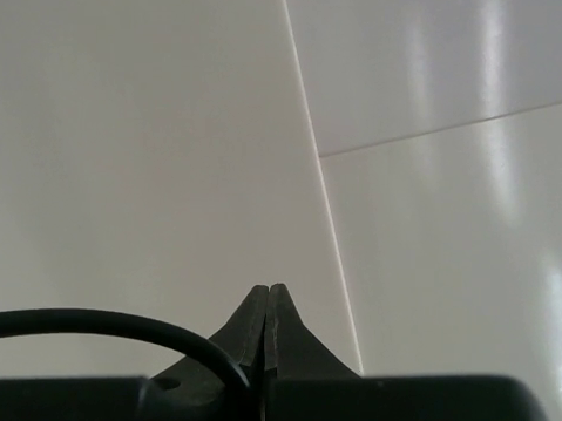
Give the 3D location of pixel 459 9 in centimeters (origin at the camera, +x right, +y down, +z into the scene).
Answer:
(17.9, -20.1, 47.0)

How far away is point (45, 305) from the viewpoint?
0.525 meters

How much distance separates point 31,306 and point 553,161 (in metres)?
0.611

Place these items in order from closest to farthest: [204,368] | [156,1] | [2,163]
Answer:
[204,368] → [156,1] → [2,163]

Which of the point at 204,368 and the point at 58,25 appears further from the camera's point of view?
the point at 58,25

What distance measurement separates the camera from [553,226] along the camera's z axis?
1.742ft

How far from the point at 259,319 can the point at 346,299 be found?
17.75 inches

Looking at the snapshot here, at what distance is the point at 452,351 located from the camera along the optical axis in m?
0.572

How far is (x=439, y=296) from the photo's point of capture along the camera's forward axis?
1.811ft

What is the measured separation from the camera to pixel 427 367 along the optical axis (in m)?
0.577

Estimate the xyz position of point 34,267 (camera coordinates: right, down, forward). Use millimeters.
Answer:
(-274, 64, 512)

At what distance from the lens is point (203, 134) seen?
0.478m

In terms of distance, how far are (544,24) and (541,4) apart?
20 millimetres

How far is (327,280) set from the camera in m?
0.532

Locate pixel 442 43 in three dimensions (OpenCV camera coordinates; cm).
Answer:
(16.6, -17.0, 47.9)

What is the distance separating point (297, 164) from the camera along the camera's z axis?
49.3cm

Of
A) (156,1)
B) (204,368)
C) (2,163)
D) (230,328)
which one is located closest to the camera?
(204,368)

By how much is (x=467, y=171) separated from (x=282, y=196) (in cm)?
20.8

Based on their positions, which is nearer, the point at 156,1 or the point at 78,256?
the point at 156,1

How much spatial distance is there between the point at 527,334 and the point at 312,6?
46.4cm

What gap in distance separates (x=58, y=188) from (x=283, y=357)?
1.535 ft

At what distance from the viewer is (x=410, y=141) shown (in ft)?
1.653

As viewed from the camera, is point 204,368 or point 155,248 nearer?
point 204,368
